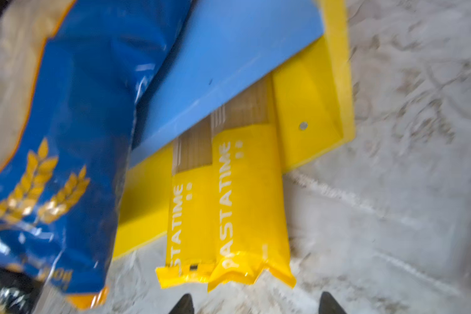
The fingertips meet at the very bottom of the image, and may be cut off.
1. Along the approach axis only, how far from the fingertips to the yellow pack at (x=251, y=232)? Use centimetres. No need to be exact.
9
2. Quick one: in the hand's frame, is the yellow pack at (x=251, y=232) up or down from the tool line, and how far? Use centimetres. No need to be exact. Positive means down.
4
